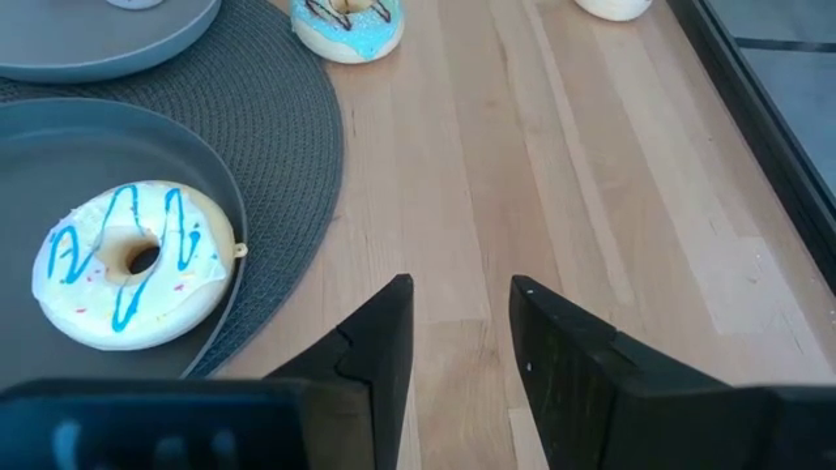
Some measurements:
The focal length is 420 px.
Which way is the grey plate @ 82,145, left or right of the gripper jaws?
left
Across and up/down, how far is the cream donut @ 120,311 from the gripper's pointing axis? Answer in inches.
5.3 in to the left, 1.4 in down
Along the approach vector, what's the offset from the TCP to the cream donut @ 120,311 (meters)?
about 0.057 m
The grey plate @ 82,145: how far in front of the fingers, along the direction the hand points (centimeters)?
about 15.0 cm
